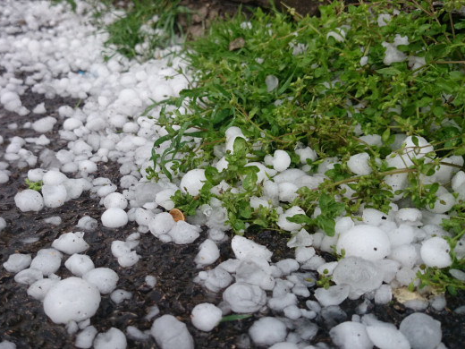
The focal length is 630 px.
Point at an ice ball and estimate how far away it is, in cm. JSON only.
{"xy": [71, 301], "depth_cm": 26.9}
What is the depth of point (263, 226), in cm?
31.9
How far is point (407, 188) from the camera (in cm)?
30.8
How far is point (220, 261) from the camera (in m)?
0.305
